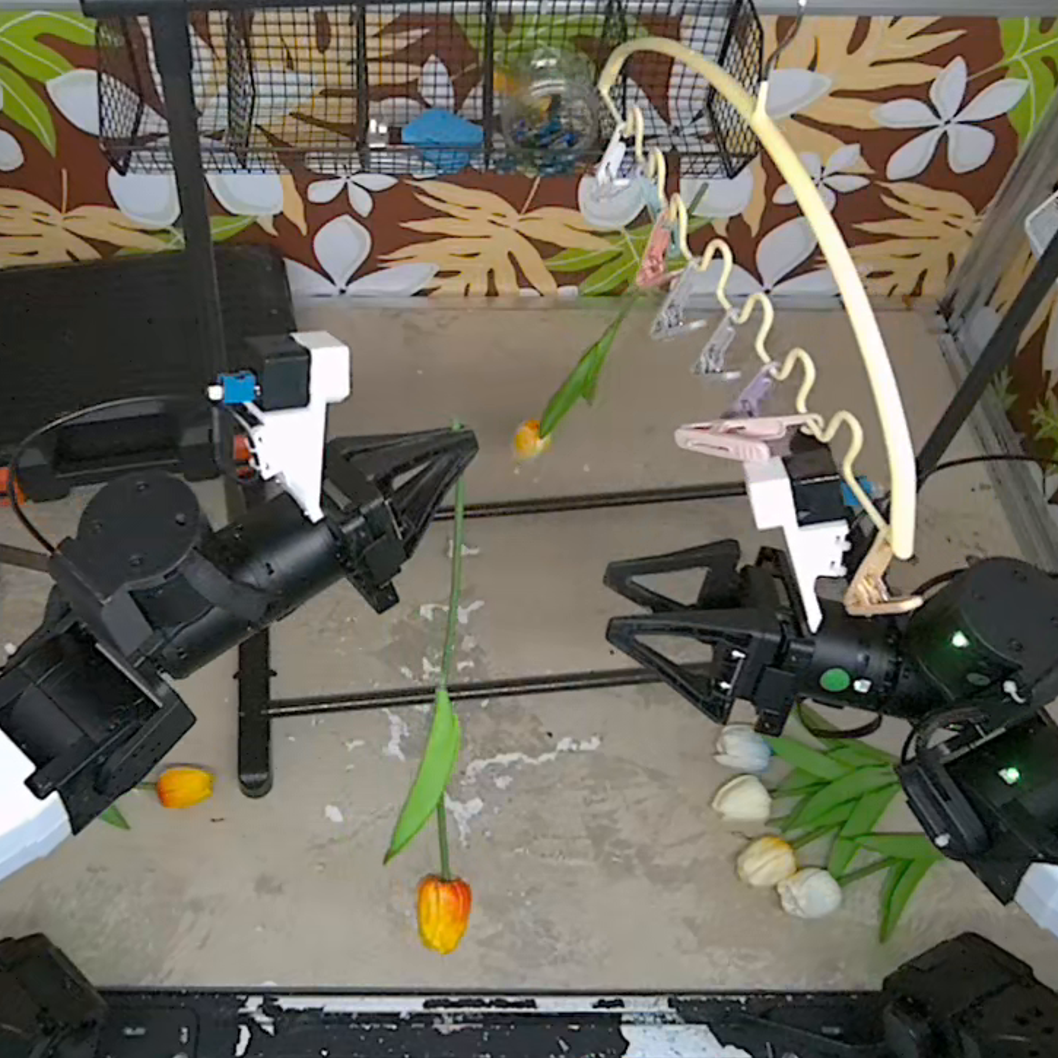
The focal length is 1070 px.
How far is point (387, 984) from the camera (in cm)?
79.7
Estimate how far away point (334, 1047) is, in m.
0.768
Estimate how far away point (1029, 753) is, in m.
0.564
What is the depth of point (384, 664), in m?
0.952
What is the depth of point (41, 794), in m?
0.481
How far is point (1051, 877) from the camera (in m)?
0.518
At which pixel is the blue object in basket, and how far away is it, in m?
(439, 136), 0.965 m
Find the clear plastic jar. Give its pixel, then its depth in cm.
(552, 117), 98.9 cm
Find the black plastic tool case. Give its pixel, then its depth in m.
(3, 413), 1.027 m
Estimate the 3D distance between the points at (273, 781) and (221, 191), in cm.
61.6
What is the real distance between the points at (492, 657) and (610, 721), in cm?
11.5
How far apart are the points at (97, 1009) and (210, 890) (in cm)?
17.0
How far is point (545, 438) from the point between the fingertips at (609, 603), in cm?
30.7
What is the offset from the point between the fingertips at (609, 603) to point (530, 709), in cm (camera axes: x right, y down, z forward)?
-0.6, 14.8, 31.0
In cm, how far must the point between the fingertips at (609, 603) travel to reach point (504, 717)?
34.5
